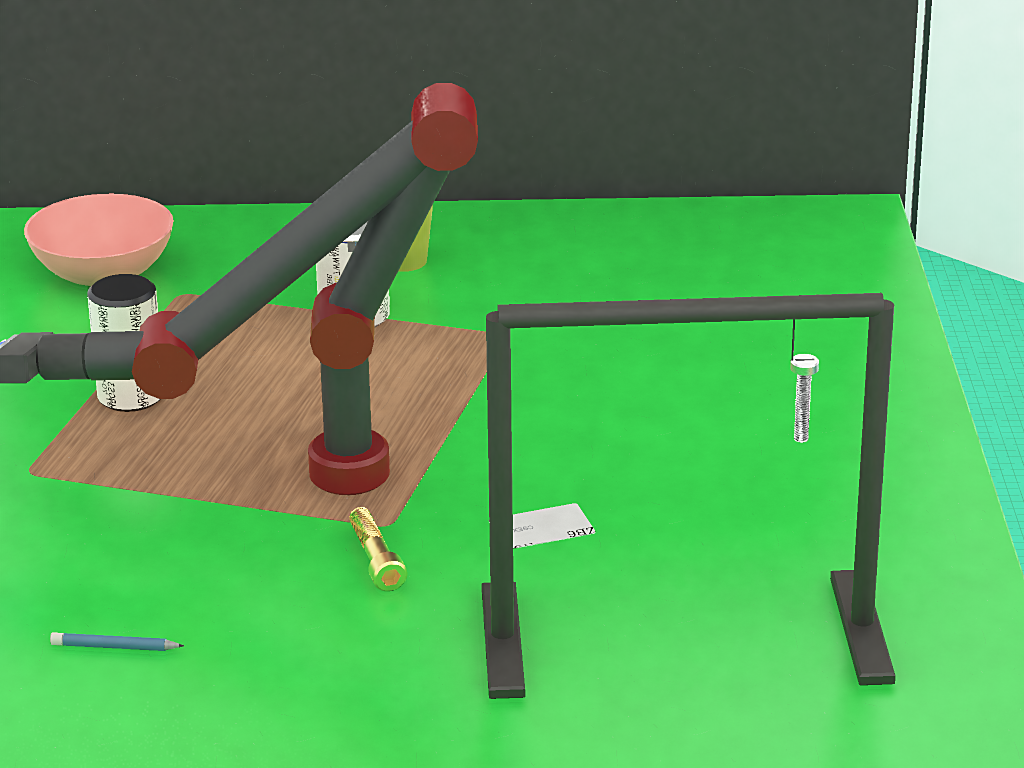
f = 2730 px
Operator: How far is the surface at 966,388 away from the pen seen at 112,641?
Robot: 2.47 meters
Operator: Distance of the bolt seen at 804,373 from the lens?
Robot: 2.19 meters
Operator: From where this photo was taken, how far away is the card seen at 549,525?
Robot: 2.48 meters
